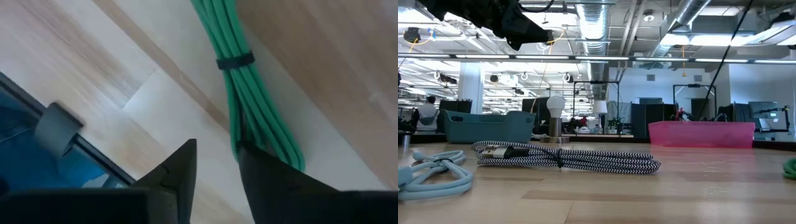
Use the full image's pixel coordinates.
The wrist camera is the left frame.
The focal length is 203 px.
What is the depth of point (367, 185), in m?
0.101
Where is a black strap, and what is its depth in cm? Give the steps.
Location: (235, 61)
Edges: (217, 66), (253, 56)
Span in the image = sqrt((253 - 217)**2 + (66 - 56)**2) = 37 px
Physical span ~ 1.5 cm
Depth = focal length * physical span / span in the image = 203 * 1.5 / 37 = 8.2 cm
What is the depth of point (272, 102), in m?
0.090
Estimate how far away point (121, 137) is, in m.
0.146
